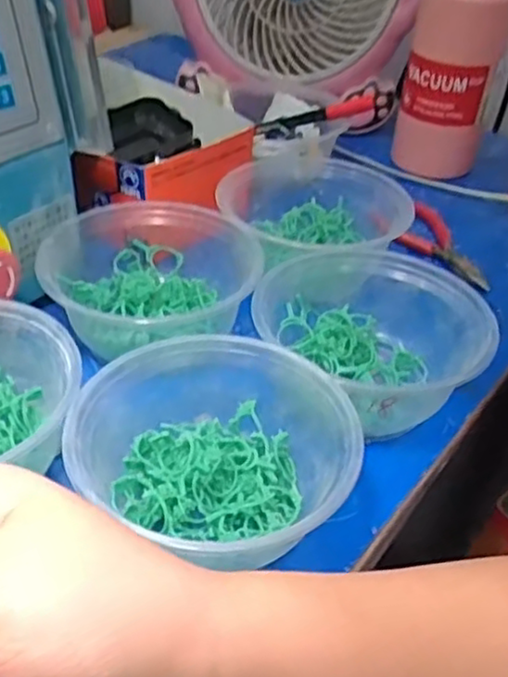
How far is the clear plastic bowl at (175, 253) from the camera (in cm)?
46.0
